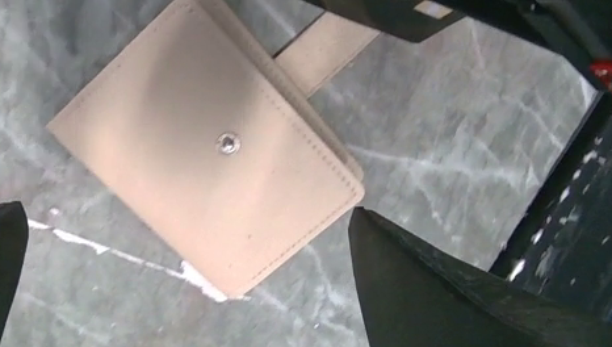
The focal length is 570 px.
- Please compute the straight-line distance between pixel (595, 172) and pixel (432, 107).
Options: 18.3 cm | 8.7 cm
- 8.7 cm
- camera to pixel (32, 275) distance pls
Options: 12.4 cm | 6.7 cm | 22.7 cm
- 22.7 cm
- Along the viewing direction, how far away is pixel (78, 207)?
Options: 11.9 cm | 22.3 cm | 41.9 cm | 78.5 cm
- 22.3 cm
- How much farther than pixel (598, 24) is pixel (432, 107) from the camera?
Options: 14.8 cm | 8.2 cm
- 14.8 cm
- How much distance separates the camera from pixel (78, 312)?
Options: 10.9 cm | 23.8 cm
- 23.8 cm
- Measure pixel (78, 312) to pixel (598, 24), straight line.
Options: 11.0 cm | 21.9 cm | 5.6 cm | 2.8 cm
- 21.9 cm
